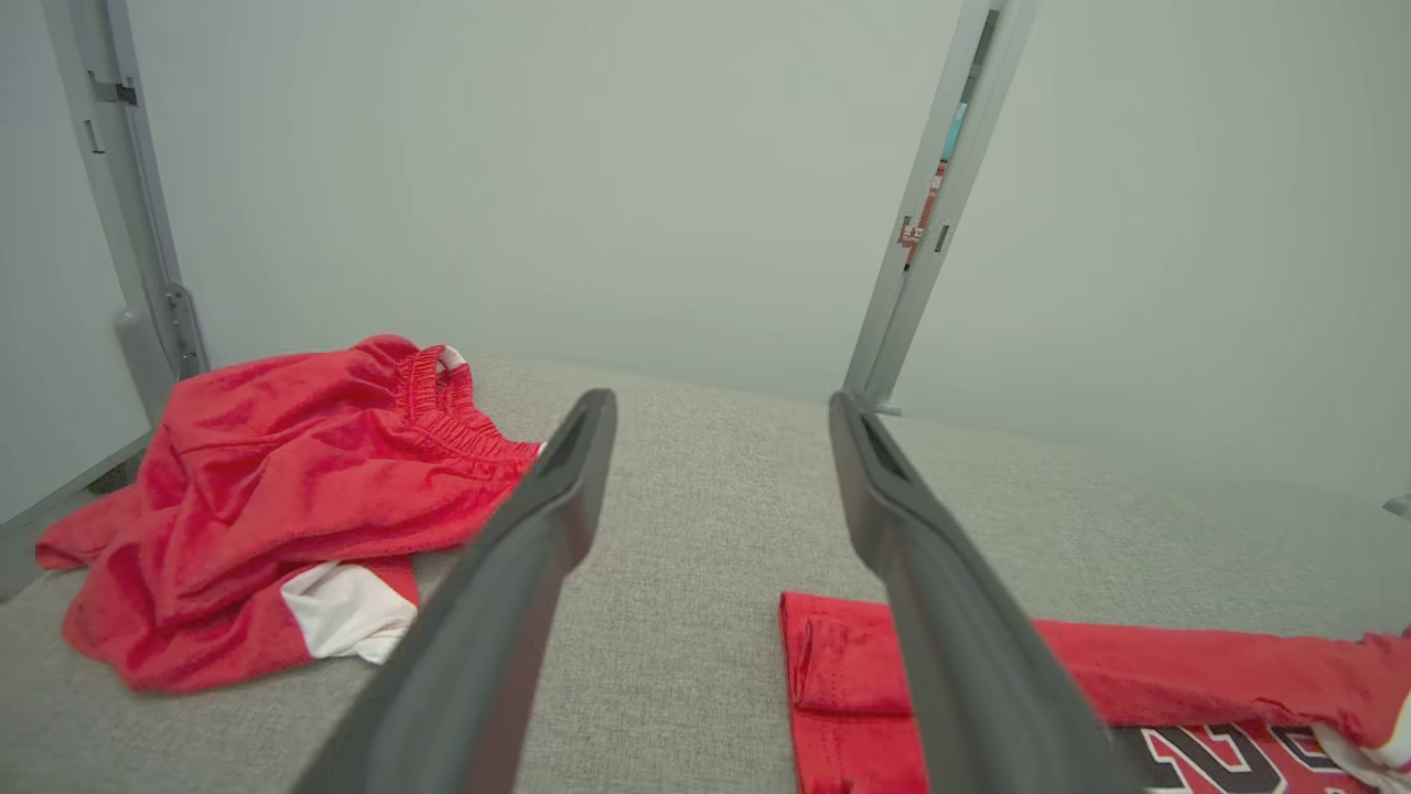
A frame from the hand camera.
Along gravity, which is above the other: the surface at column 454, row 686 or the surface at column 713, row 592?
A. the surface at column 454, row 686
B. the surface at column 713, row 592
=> A. the surface at column 454, row 686
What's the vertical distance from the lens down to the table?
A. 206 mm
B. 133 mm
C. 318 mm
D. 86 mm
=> A. 206 mm
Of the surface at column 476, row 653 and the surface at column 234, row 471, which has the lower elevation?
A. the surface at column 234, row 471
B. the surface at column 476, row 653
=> A. the surface at column 234, row 471
